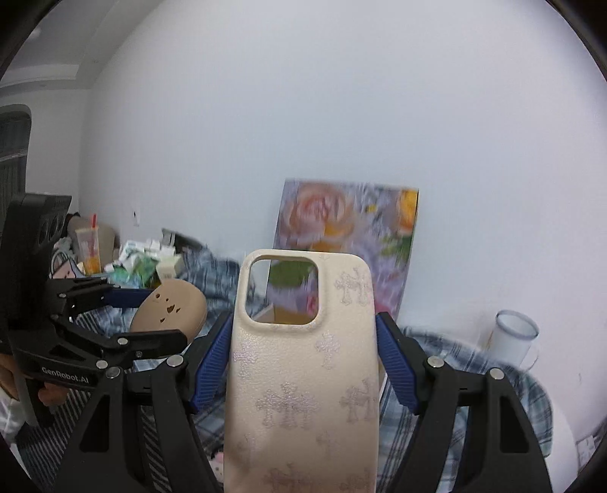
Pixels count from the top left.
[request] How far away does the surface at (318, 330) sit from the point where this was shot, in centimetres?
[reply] 10.1
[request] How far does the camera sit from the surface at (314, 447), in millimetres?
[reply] 72
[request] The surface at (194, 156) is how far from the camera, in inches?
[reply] 25.9
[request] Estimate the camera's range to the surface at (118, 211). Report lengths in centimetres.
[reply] 102.3
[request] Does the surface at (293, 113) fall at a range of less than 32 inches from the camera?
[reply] Yes
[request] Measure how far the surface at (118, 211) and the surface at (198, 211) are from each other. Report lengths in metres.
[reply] 0.810
